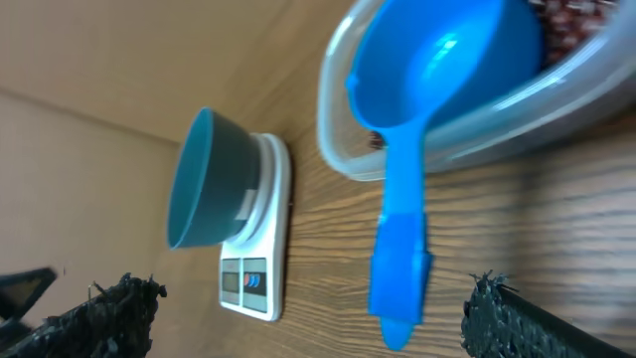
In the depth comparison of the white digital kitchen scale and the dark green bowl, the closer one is the dark green bowl.
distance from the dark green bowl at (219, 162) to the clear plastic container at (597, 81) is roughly 11.1 inches
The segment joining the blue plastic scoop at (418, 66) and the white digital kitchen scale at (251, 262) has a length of 10.8 inches.
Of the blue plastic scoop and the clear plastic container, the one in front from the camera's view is the clear plastic container.
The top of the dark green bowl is 4.1 inches above the tabletop.
